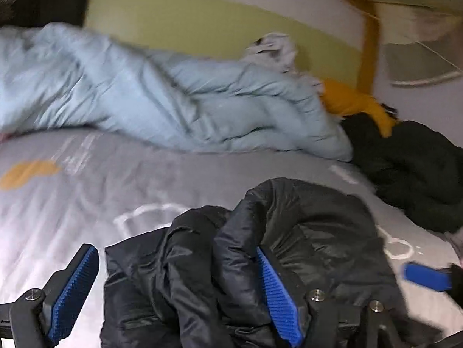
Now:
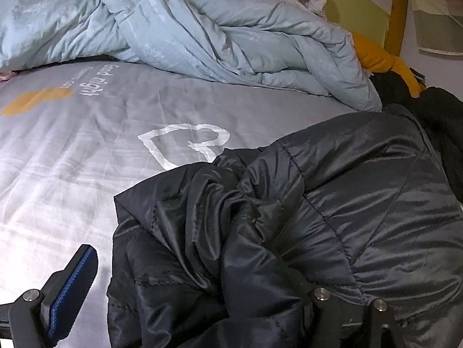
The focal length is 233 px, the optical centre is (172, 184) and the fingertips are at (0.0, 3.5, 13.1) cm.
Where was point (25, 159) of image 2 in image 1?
[25, 239]
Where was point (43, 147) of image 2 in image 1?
[38, 229]
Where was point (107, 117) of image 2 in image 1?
[89, 198]
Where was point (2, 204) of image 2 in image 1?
[12, 278]
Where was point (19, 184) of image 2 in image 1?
[23, 261]
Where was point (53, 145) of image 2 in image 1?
[47, 227]
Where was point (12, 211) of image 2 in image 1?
[21, 283]
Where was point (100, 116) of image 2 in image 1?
[83, 197]
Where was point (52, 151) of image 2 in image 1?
[46, 233]
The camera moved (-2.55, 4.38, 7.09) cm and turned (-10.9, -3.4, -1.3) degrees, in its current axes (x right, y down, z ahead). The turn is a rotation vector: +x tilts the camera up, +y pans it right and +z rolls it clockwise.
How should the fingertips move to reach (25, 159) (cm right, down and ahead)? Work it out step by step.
Same point in image 1: (25, 239)
Lens distortion: too large to triangulate
Depth ≈ 21.4 cm
Right of the camera ≈ -15.7 cm
Down from the camera ≈ -2.7 cm
From the fingertips = (right, down, depth) − fingertips = (-15.7, -2.7, 21.4) − (0.0, 3.5, 13.1) = (-15.7, -6.2, 8.3) cm
Is that point where the fingertips would close? no
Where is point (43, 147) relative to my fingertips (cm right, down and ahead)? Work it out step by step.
Same point in image 1: (38, 229)
Lens distortion: too large to triangulate
Depth ≈ 23.5 cm
Right of the camera ≈ -14.7 cm
Down from the camera ≈ -4.3 cm
From the fingertips = (right, down, depth) − fingertips = (-14.7, -4.3, 23.5) − (0.0, 3.5, 13.1) = (-14.7, -7.8, 10.4) cm
Is that point where the fingertips would close? no
